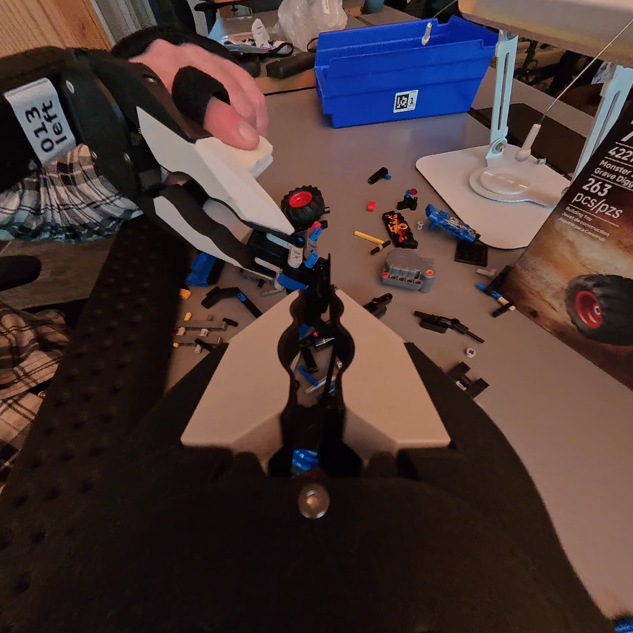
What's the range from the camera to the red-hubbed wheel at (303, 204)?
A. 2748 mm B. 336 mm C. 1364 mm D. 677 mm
B. 336 mm
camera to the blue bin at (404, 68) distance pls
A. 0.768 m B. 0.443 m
B. 0.443 m
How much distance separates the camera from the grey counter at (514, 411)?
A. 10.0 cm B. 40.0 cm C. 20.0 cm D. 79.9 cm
C. 20.0 cm
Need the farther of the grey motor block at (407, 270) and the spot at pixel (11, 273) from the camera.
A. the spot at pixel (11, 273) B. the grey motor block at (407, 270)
A. the spot at pixel (11, 273)
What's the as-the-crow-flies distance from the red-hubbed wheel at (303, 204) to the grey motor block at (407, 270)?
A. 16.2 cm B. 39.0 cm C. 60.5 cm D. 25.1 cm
A. 16.2 cm
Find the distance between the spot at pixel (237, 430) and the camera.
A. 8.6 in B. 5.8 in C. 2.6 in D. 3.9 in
C. 2.6 in
